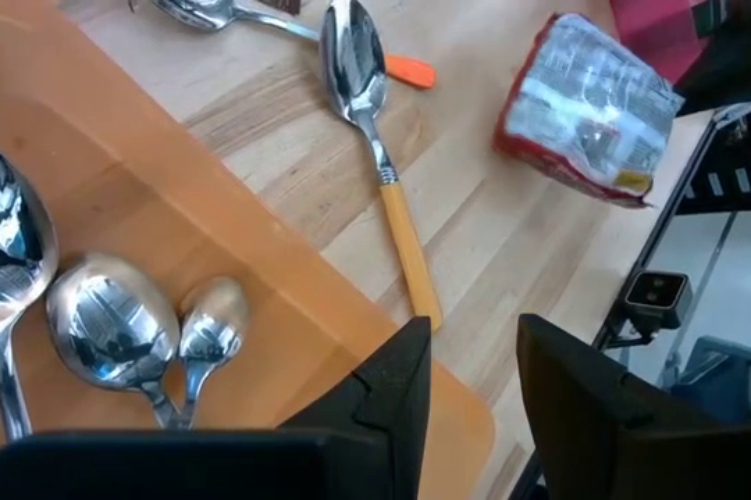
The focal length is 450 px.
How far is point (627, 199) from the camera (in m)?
0.310
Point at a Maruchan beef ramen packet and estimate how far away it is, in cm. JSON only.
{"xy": [593, 104], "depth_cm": 29.1}
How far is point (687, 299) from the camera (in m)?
0.397
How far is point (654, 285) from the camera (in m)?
0.409
